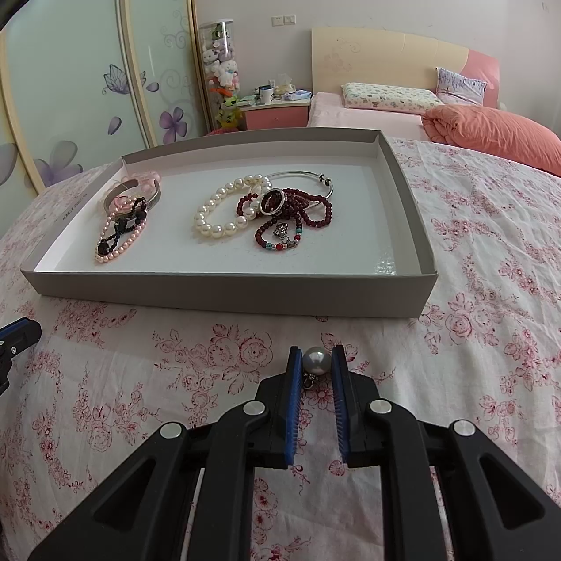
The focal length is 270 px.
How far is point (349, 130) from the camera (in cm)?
24.7
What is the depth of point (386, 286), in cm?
11.9
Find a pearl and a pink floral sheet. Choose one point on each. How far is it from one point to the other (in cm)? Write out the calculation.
Pearl: at (316, 360), depth ≈ 11.8 cm
Pink floral sheet: at (539, 338), depth ≈ 12.7 cm
Gap in the image plane ≈ 14.0 cm
Depth gap = 12.7 - 11.8 = 0.9 cm
Total distance = √(gap in the image plane² + depth gap²) = √(14.0² + 0.9²) = 14.0 cm
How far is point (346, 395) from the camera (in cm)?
8.4
